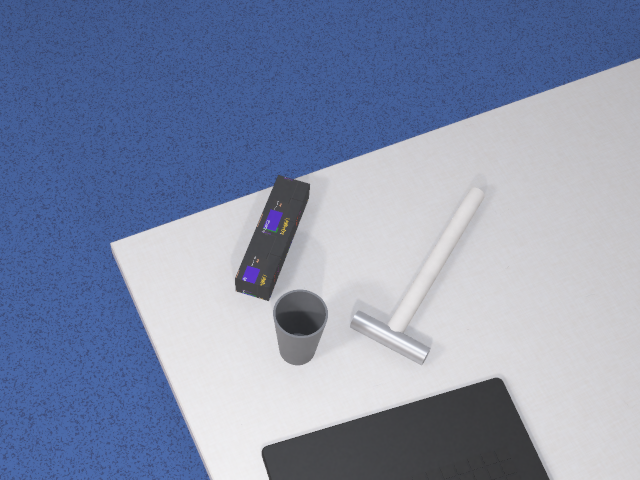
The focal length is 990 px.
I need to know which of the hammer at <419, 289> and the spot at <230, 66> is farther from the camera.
the spot at <230, 66>
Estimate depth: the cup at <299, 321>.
1.32 meters
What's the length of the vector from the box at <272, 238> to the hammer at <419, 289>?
0.22 meters
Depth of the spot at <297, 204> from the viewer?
1.42 meters
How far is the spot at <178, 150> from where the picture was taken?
2.66 meters
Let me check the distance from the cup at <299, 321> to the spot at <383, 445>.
0.20 meters
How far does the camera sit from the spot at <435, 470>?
1.24 meters
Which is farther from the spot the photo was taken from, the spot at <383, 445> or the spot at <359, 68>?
the spot at <359, 68>
